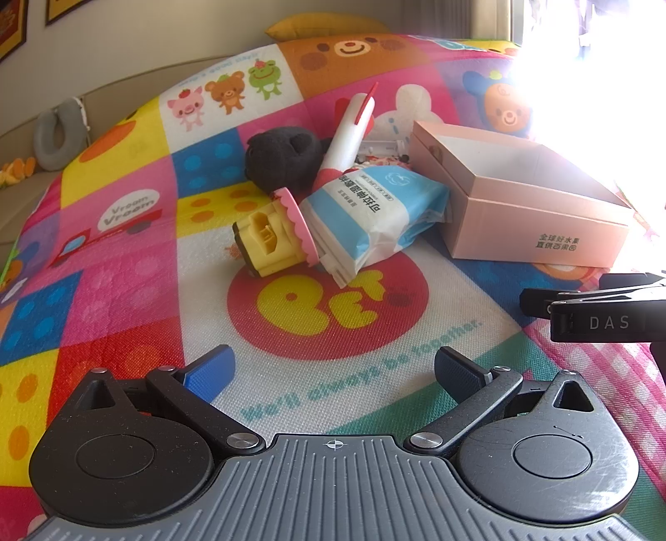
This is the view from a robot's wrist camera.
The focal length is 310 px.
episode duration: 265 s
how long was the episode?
265 s
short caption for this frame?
Gripper facing items on a colorful mat
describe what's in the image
An open two-jaw gripper faces a bright cartoon-print mat with a pink box, a blue-and-white packet, a yellow-and-pink toy-like item and a dark bundled item on it, with a sofa behind.
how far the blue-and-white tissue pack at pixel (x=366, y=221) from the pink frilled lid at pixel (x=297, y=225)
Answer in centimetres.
I'd say 4.6 centimetres.
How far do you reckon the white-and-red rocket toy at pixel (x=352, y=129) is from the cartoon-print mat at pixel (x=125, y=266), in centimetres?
Somewhere around 25.7 centimetres.
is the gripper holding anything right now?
No, it's empty
